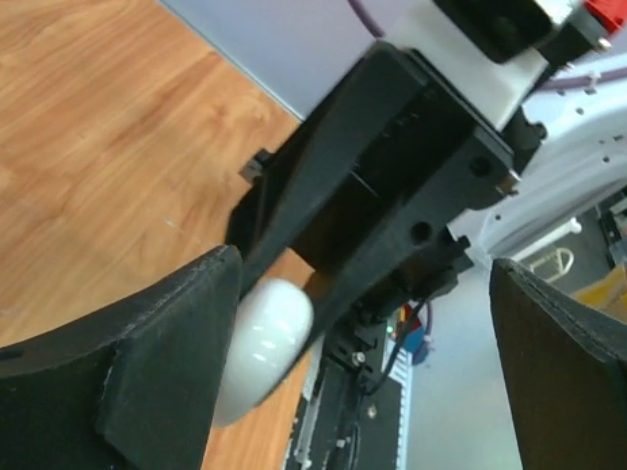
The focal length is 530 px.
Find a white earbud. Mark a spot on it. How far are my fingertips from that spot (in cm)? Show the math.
Where the fingertips would meet: pixel (360, 260), depth: about 14.9 cm
White earbud: pixel (275, 314), depth: about 15.7 cm
Forward = object depth - fingertip depth = 15.7 - 14.9 = 0.8 cm
Right of the fingertips: about -2.5 cm
Down from the fingertips: about 1.7 cm
Straight-line distance = sqrt(forward^2 + right^2 + down^2) = sqrt(0.8^2 + (-2.5)^2 + 1.7^2) = 3.1 cm
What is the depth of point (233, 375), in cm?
14.4
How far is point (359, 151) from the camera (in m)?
0.190
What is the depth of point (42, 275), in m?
0.368
